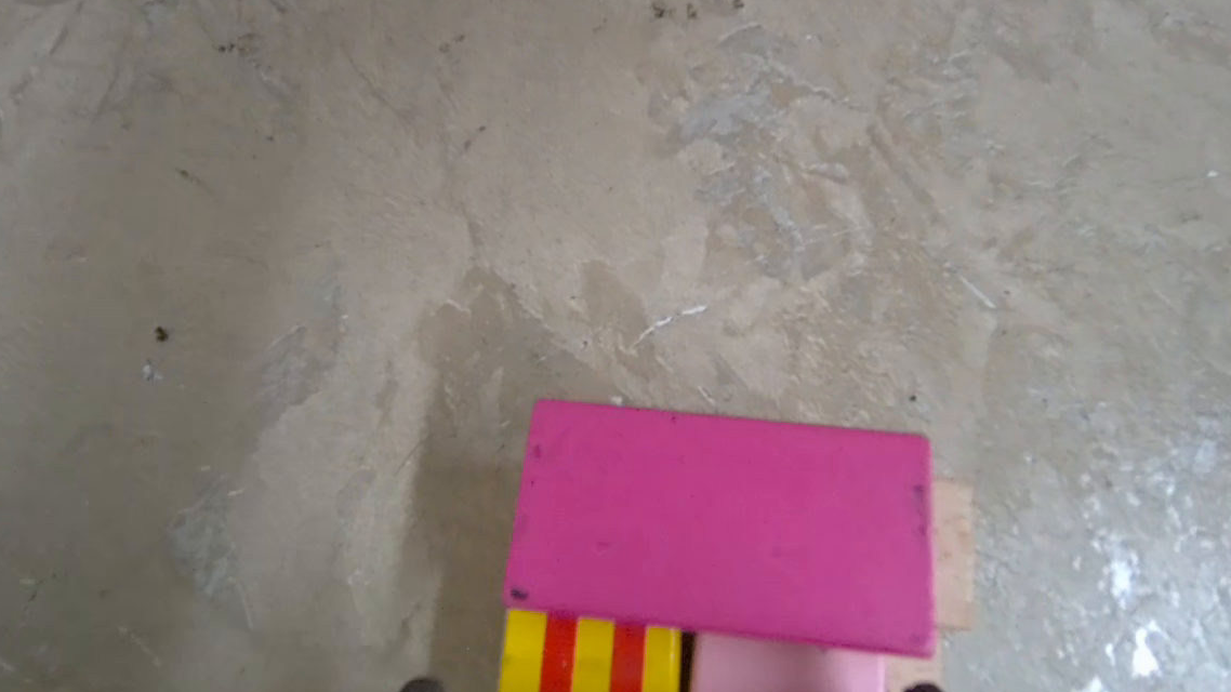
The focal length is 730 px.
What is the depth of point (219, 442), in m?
0.16
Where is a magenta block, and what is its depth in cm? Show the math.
Position in the image: (688, 521)
Edge pixels: (517, 507), (931, 547)
Apparent span = √((931 - 517)² + (547 - 507)²) = 416 px
Actual span ≈ 6.0 cm
Distance = focal length · actual span / apparent span = 730 · 6.0 / 416 = 10.5 cm
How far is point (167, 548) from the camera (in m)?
0.15
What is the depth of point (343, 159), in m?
0.18
